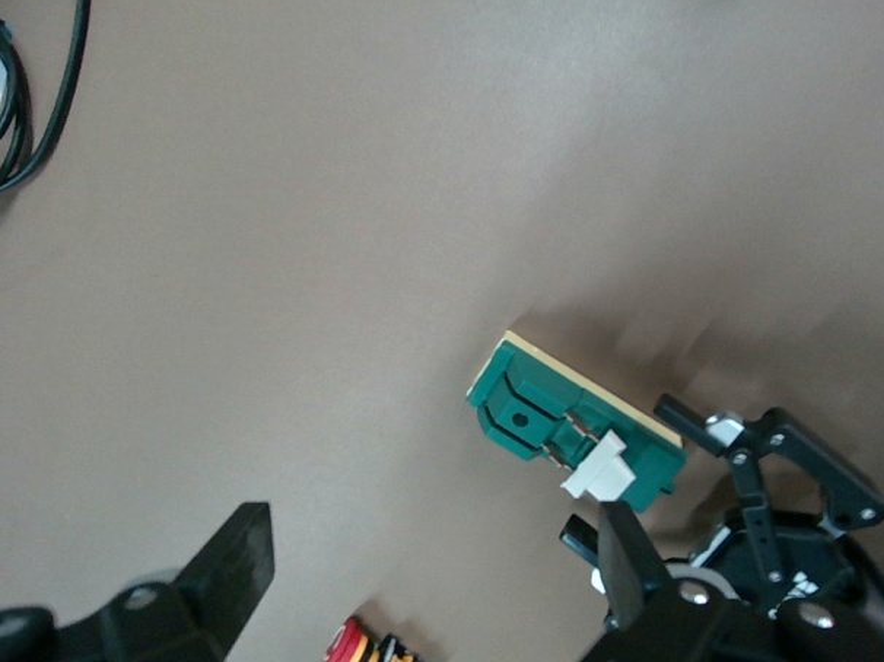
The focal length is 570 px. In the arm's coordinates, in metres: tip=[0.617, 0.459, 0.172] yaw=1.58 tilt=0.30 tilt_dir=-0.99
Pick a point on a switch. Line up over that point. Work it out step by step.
Switch: pixel (547, 400)
Spot straight below the gripper: (519, 347)
Error right in the picture ≈ 0.019 m
Error up in the picture ≈ -0.019 m
Picture right, in the arm's axes = (cos(yaw), sin(yaw)) = (cos(1.58), sin(1.58)) = (-0.009, 1.000)
Picture up, in the arm's axes = (-sin(yaw), cos(yaw)) = (-1.000, -0.009)
Move = error right × picture right + error up × picture up = 0.019 × (-0.009, 1.000) + (-0.019) × (-1.000, -0.009) = (0.019, 0.019) m
New position = tip + move = (0.617, 0.459) + (0.019, 0.019) = (0.636, 0.478) m
Distance to move = √(0.019² + 0.019²) = 0.027 m
Already lined up (within 0.02 m)? 0.027 ≥ 0.02, so no
